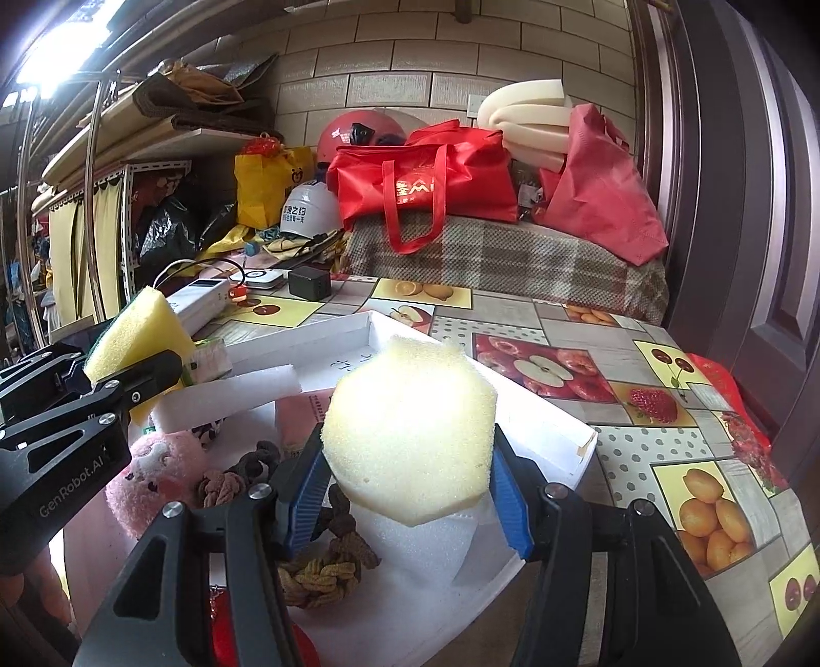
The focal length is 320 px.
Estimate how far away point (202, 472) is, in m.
0.137
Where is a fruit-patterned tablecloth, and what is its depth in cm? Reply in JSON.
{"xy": [640, 389], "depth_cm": 29.7}
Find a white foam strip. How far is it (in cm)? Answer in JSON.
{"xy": [225, 397], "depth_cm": 15.4}
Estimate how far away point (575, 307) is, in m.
0.491
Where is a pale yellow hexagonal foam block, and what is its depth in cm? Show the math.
Location: (412, 426)
Endpoints: (324, 419), (493, 444)
Size in pixels = √((493 − 324)² + (444 − 419)²) = 171 px
Physical size ≈ 6.0 cm
Distance from the camera = focal length × physical size ÷ size in pixels = 320 × 6.0 ÷ 171 = 11.2 cm
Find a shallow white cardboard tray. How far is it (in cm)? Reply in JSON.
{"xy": [554, 420], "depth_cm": 19.5}
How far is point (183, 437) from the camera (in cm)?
14.3
